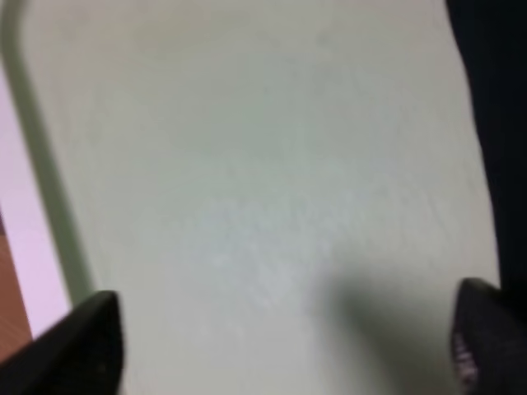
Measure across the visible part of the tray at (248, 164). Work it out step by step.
Real size ≈ 18.9 cm
Opposite edges: (69, 197), (487, 197)
Apparent size = 487 - 69 = 418 px
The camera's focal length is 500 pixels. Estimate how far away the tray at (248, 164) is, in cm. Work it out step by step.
Depth = focal length * real size / apparent size = 500 * 18.9 / 418 = 22.6 cm
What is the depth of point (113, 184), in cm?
24.2
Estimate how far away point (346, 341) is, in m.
0.19
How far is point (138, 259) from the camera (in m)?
0.23
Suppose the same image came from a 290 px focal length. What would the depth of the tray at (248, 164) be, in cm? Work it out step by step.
Depth = focal length * real size / apparent size = 290 * 18.9 / 418 = 13.1 cm
